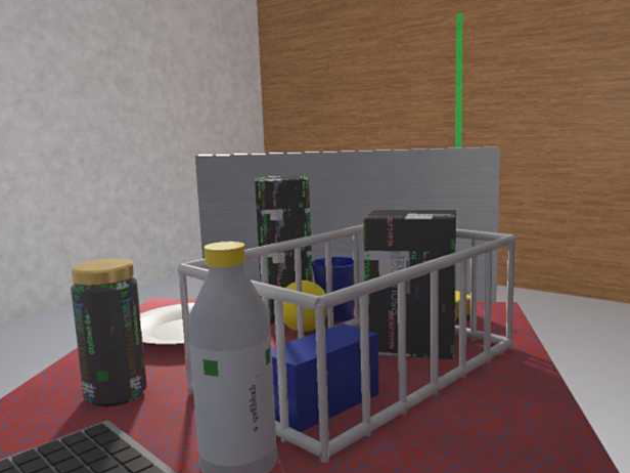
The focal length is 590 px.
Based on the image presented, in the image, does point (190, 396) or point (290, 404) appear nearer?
point (290, 404)

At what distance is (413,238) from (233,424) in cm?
30.4

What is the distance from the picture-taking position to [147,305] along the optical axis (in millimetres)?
920

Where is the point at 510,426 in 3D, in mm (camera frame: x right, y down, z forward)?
(171, 166, 513)

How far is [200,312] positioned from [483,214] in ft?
2.654

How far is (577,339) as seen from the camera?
2600 mm

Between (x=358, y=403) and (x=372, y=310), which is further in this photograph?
(x=372, y=310)

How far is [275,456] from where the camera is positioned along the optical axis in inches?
18.49

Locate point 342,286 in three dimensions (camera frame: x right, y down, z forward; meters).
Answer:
(0.037, 0.067, 0.793)

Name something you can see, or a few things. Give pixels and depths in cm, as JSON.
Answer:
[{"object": "block", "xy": [338, 375], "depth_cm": 54.2}, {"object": "box", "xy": [404, 250], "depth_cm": 65.5}, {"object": "bottle", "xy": [232, 371], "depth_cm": 43.0}, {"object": "jar", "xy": [108, 332], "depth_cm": 56.3}]

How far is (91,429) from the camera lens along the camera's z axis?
0.502 m

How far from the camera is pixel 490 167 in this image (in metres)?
1.108

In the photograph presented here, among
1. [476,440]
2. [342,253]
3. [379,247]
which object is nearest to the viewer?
[476,440]

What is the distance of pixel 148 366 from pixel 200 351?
0.908 ft

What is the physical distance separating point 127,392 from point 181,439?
0.322 ft

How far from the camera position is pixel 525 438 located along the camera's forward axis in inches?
19.39

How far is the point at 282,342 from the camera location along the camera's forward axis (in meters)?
0.487

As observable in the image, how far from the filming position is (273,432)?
0.463 metres
